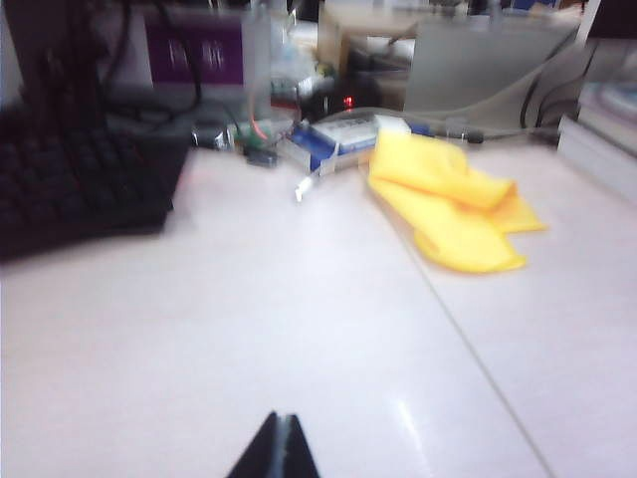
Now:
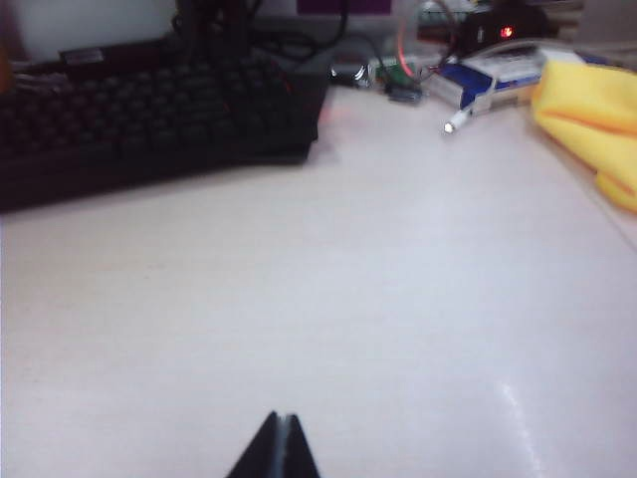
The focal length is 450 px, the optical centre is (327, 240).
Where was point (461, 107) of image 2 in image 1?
[310, 170]
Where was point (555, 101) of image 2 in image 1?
[384, 168]
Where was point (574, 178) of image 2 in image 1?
[398, 236]
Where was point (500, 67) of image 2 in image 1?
[343, 132]
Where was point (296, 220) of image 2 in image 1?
[149, 294]
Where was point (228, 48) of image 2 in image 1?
[80, 118]
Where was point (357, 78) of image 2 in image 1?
[217, 141]
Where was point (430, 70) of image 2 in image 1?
[283, 135]
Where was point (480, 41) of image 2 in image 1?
[326, 108]
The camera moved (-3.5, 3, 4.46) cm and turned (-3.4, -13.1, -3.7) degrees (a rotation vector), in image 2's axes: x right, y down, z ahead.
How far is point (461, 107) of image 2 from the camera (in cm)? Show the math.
Match in image 1: (310, 170)
Lens distortion: small
Corrected for the turn = (310, 170) rotated by (3.4, 13.1, 3.7) degrees = (420, 143)
Shift in x = 420 − 461 = -41 px
Pixels from centre = 420 − 327 = 93 px
Depth = (focal length × move right − pixels from centre × move ahead) ÷ shift = (450 × (-3.5) − 93 × 4.46) ÷ (-41) = (-1575 − 414.78) ÷ (-41) = -1989.78 ÷ (-41) = 48.5 cm
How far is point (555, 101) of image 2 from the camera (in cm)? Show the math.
Match in image 1: (384, 168)
Lens distortion: small
Corrected for the turn = (384, 168) rotated by (3.4, 13.1, 3.7) degrees = (501, 143)
Shift in x = 501 − 555 = -54 px
Pixels from centre = 501 − 327 = 174 px
Depth = (focal length × move right − pixels from centre × move ahead) ÷ shift = (450 × (-3.5) − 174 × 4.46) ÷ (-54) = (-1575 − 776.04) ÷ (-54) = -2351.04 ÷ (-54) = 43.5 cm
